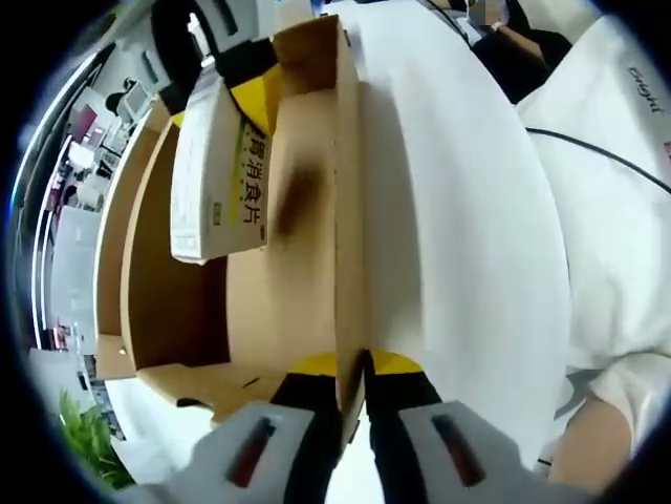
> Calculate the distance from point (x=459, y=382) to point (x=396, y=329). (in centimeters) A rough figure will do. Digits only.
6
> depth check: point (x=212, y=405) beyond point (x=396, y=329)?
no
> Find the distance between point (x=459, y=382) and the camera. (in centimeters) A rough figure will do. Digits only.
12
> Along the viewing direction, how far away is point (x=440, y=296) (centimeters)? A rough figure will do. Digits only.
14
